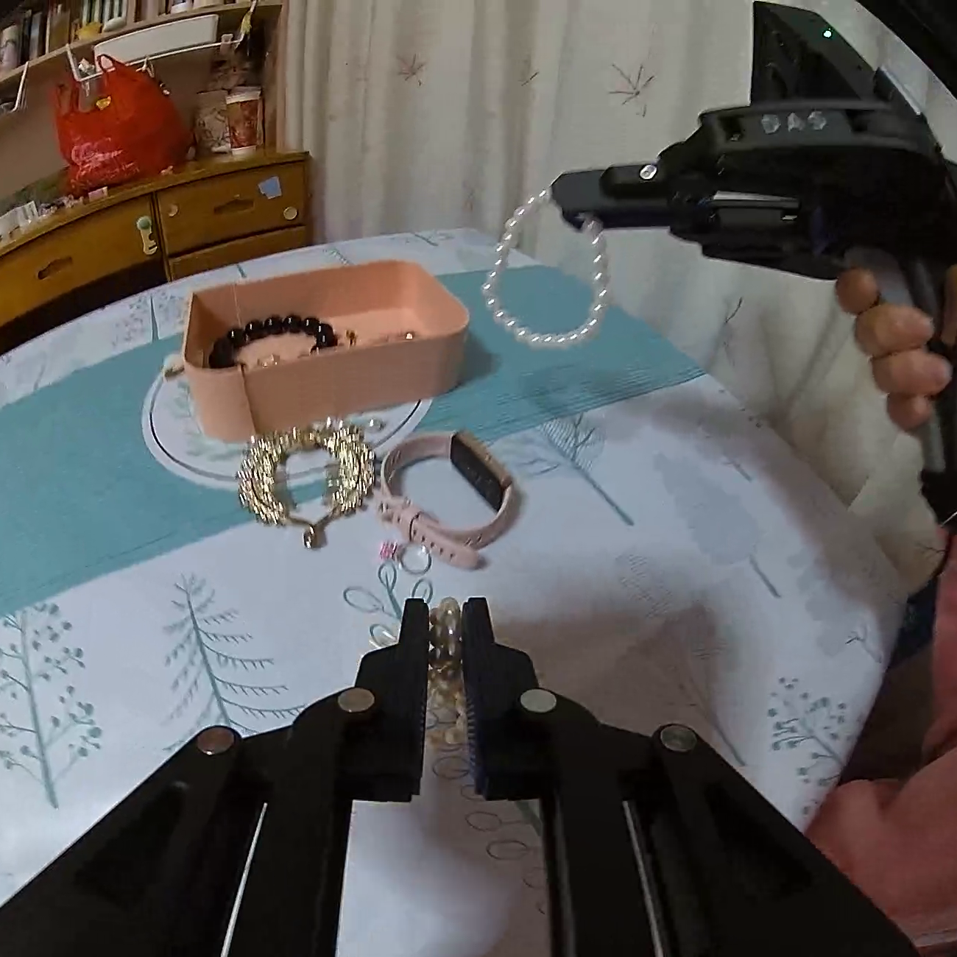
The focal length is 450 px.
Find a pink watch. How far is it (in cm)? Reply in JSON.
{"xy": [457, 546], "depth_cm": 19.5}
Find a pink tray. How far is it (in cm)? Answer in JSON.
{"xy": [379, 300], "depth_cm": 34.2}
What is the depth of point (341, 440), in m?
0.240
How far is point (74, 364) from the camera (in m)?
0.295
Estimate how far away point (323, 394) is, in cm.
24.4
